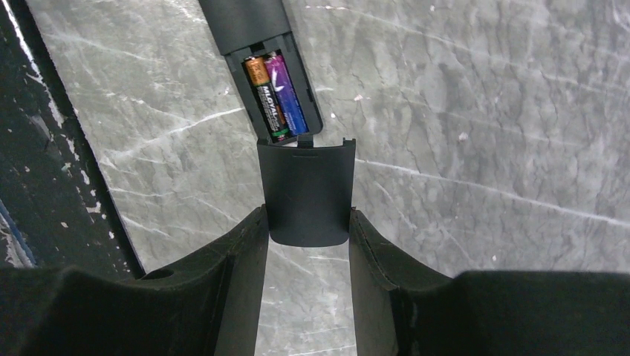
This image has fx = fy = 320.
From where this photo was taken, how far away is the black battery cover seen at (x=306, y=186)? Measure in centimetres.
13.8 centimetres

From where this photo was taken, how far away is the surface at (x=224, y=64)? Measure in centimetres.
17.5 centimetres

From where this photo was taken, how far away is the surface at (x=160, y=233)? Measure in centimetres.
21.7 centimetres

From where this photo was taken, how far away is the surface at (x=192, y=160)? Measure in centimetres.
19.7 centimetres

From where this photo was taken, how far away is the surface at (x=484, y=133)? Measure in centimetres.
19.4 centimetres

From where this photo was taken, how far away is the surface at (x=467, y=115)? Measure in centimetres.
18.9 centimetres

